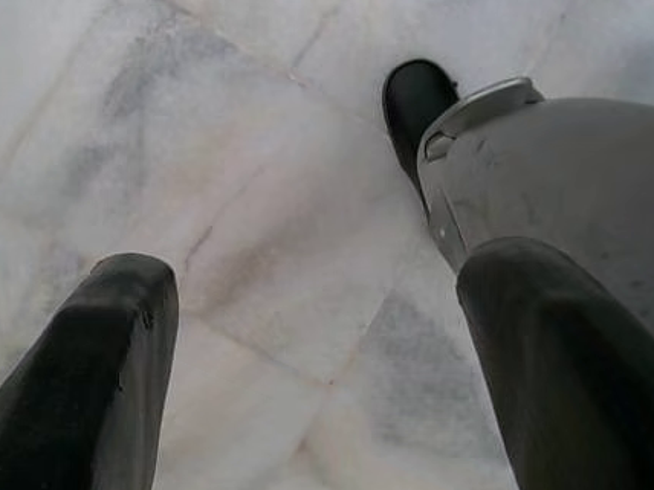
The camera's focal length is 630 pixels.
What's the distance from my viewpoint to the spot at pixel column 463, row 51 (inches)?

23.0 inches

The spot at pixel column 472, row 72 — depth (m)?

0.588 meters

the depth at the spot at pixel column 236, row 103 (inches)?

23.8 inches

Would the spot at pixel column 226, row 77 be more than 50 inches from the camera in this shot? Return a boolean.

false

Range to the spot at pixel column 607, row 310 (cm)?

7.7 centimeters

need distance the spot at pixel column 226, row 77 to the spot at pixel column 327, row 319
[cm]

27.0 centimeters

